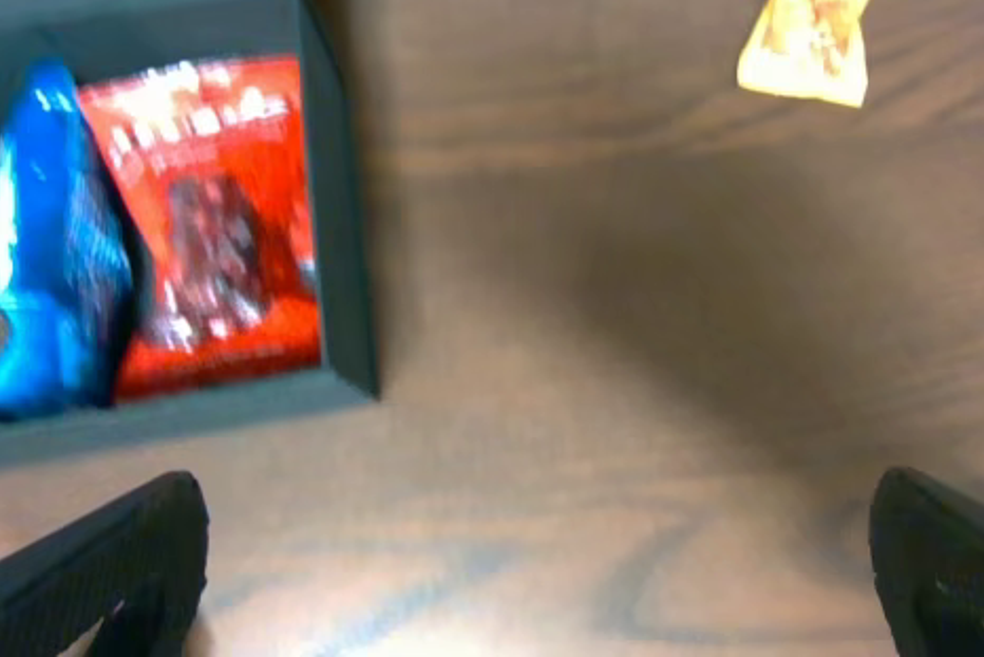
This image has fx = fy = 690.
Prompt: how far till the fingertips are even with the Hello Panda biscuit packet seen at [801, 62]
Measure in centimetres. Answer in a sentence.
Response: Measured along the approach axis, the fingertips are short of the Hello Panda biscuit packet seen at [801, 62] by 31.3 centimetres.

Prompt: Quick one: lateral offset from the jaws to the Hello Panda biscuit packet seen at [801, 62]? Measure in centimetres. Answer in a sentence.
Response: I need to move sideways to line up with the Hello Panda biscuit packet seen at [801, 62], and the move is 14.5 centimetres right.

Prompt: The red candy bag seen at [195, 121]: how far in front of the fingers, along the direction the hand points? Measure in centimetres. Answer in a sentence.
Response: Along where the gripper points, the separation between its tips and the red candy bag seen at [195, 121] is 25.1 centimetres.

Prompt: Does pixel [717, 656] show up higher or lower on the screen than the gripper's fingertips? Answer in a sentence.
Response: In the photo, pixel [717, 656] appears lower than the gripper's fingertips.

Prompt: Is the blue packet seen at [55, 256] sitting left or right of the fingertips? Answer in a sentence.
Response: For alignment with the blue packet seen at [55, 256], the direction of travel is left.

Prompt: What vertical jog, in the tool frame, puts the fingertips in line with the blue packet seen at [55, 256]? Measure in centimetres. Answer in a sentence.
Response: The up/down move of the end effector in its own frame that lines it up with the blue packet seen at [55, 256] is 4.6 centimetres down.

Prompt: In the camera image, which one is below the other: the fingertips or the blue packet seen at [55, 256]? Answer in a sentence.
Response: In the camera image, the fingertips are below the blue packet seen at [55, 256].

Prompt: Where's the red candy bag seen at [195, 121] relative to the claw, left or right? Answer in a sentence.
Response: In this image, the red candy bag seen at [195, 121] sits on the gripper's left.

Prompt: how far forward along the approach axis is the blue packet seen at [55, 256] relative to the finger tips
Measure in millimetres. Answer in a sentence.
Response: Along where the gripper points, the separation between its tips and the blue packet seen at [55, 256] is 202 millimetres.

